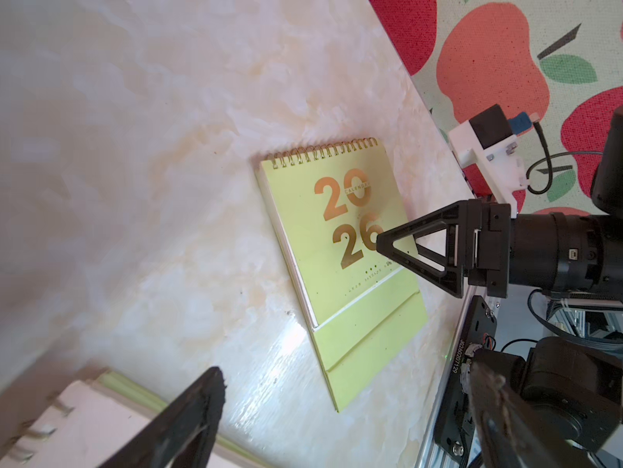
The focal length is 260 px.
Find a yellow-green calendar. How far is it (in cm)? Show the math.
Position in the image: (333, 199)
Edges: (315, 146), (388, 361)
Size in pixels = √((388 − 315)² + (361 − 146)²) = 227 px
Actual size ≈ 21.9 cm
Distance = focal length × actual size ÷ size in pixels = 260 × 21.9 ÷ 227 = 25.1 cm
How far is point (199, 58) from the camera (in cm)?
20.1
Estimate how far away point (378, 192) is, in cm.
28.2
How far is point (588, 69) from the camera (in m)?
0.329
